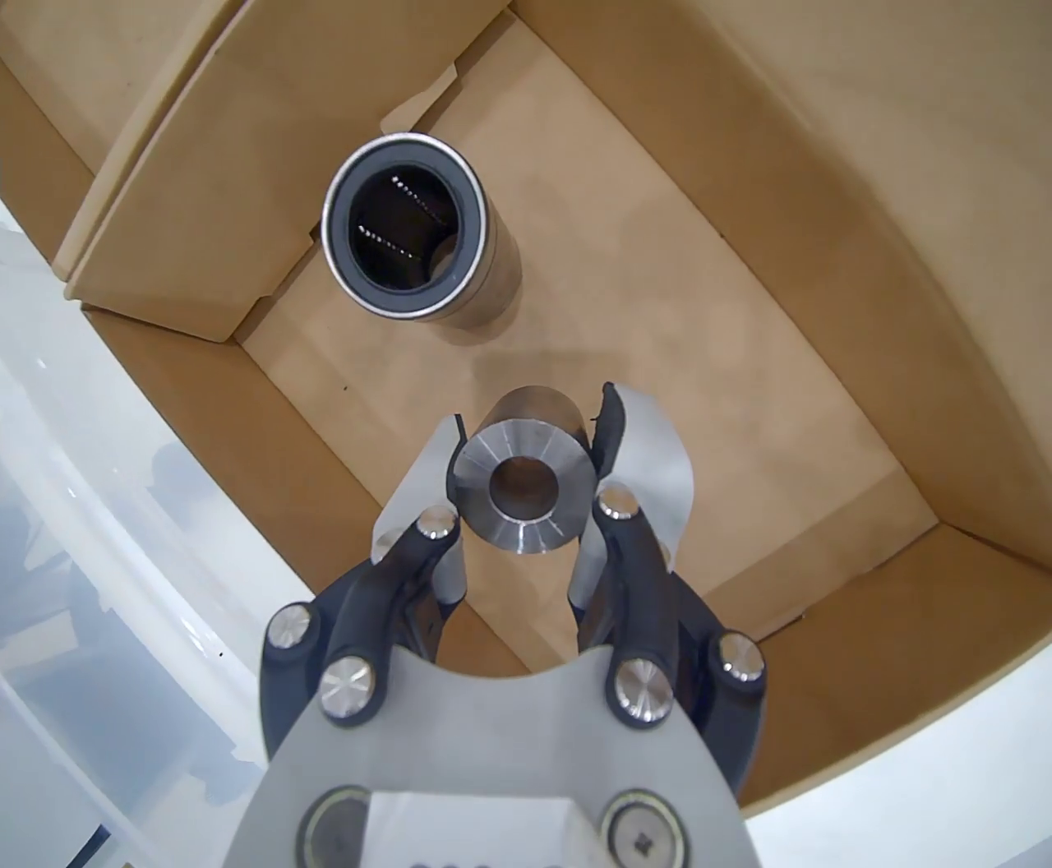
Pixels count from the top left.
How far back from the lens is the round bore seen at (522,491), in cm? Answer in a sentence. The camera is separated from the round bore seen at (522,491) by 10.3cm.
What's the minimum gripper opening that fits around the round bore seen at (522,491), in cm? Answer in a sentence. The real-world width of the round bore seen at (522,491) is close to 1.8cm.
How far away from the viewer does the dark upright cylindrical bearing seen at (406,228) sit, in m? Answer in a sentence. The dark upright cylindrical bearing seen at (406,228) lies at roughly 0.132m from the camera.
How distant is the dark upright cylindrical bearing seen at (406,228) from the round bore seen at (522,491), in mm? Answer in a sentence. The round bore seen at (522,491) and the dark upright cylindrical bearing seen at (406,228) are 97mm apart.
